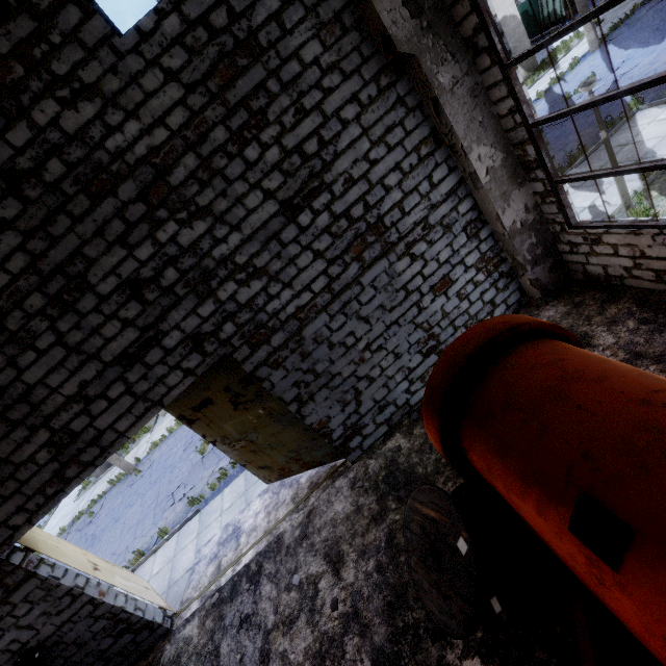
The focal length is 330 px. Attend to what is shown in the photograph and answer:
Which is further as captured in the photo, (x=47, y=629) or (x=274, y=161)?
(x=47, y=629)

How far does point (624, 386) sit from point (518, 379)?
2.95 feet

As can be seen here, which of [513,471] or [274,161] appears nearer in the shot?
[513,471]

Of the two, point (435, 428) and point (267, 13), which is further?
point (267, 13)

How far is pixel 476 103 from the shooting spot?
5574 millimetres

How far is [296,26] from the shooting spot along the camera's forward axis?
16.2ft

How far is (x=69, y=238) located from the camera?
16.2ft

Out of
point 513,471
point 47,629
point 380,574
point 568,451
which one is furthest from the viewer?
point 47,629

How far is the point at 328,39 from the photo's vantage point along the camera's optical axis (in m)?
5.10

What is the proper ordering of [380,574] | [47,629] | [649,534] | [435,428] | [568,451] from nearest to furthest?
[649,534] < [568,451] < [435,428] < [380,574] < [47,629]

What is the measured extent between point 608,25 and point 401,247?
27997 millimetres

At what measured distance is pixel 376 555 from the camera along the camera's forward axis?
18.8 ft

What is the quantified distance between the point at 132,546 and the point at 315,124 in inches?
601

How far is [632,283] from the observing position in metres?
6.05

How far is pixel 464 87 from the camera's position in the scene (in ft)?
17.9

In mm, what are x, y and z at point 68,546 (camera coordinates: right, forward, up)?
(-6617, 8320, -5343)

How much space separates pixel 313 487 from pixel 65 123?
26.3 ft

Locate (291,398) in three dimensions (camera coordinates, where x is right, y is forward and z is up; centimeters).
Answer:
(-82, 667, -130)

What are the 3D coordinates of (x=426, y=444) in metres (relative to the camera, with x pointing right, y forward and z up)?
(1.87, 6.68, -2.24)

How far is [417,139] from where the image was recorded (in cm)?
588

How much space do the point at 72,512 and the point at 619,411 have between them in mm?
28150

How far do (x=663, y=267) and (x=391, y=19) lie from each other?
5.71 m

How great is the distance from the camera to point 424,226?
20.9 feet
